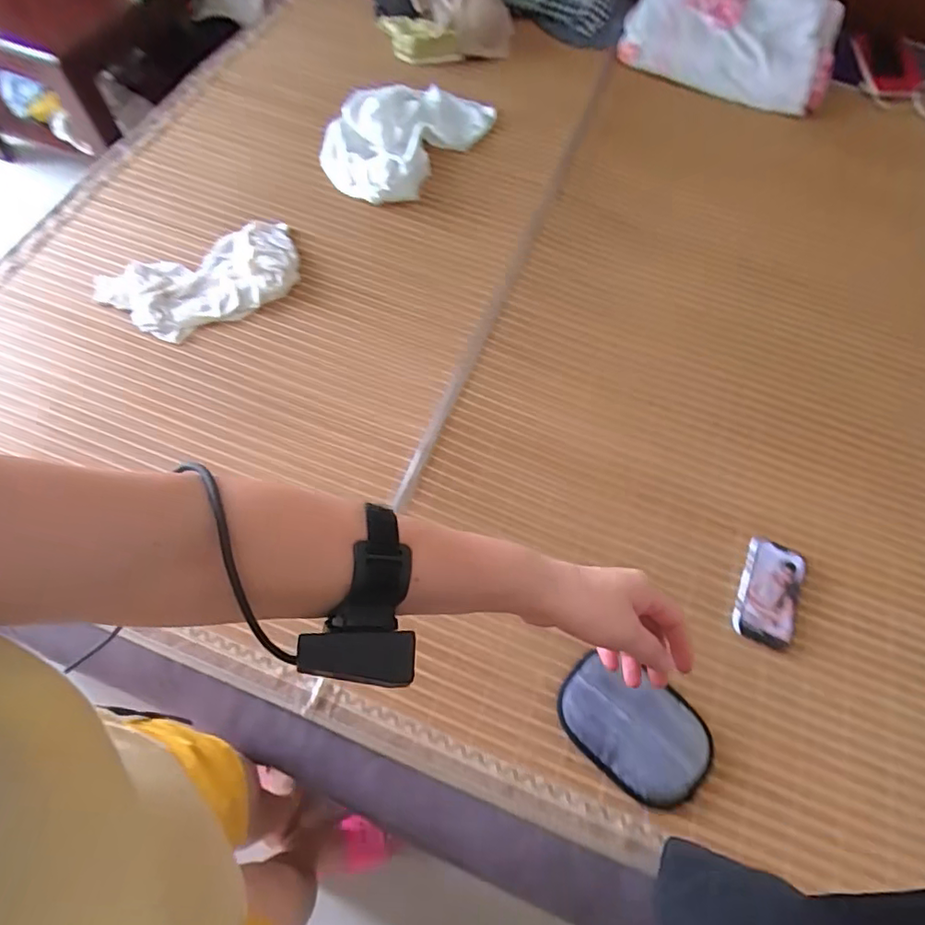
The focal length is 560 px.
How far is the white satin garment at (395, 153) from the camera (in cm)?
111.5
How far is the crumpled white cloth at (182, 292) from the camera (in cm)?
100.8
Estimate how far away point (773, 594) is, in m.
0.835
